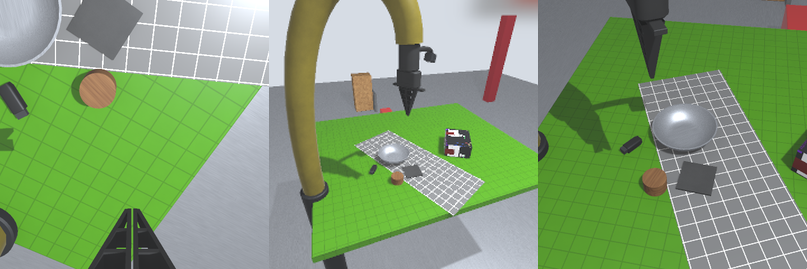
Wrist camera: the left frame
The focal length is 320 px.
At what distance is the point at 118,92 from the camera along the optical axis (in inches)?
16.80

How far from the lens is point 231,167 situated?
1.424 metres

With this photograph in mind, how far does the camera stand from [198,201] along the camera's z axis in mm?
1485

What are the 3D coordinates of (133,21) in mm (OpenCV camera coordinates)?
(-1, -136, 390)

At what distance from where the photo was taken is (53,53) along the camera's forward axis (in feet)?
1.330

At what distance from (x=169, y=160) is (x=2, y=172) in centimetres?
24.1

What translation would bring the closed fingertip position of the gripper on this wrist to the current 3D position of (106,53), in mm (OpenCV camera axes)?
(-33, -141, 241)

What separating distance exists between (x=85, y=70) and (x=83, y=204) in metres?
0.203

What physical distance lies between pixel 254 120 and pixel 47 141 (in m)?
1.088

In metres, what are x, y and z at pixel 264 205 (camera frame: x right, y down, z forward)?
(0.605, 0.332, 1.503)

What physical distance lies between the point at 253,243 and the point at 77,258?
4.255 ft

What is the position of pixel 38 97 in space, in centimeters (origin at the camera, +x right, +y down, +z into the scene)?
(-12.7, -4.8, 42.7)

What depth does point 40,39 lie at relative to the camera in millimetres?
385

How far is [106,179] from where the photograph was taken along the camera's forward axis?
475 mm

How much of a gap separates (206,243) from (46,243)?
48.02 inches

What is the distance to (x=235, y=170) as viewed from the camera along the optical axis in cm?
142.8

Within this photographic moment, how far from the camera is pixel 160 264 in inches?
5.02

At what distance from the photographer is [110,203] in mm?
491

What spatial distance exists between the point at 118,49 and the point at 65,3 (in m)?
0.081
